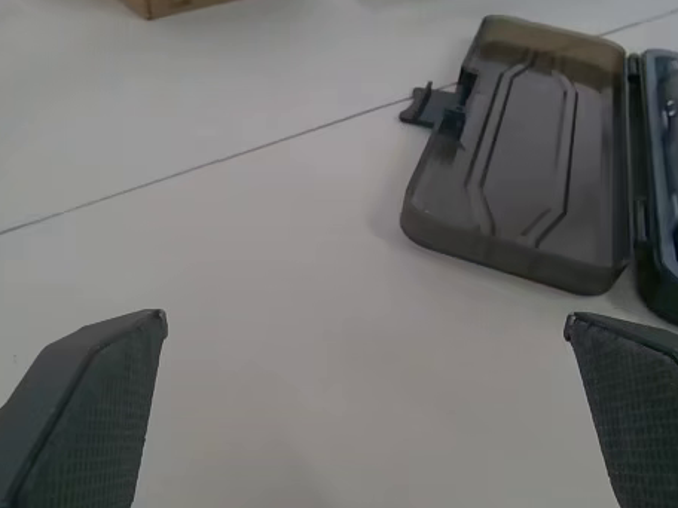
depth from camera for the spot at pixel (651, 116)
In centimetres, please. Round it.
27 centimetres.
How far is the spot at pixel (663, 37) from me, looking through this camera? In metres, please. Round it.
0.39 metres.
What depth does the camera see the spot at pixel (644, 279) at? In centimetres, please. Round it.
21 centimetres.
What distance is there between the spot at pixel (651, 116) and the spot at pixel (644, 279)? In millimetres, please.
100 millimetres.
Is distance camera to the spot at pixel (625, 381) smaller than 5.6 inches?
Yes.
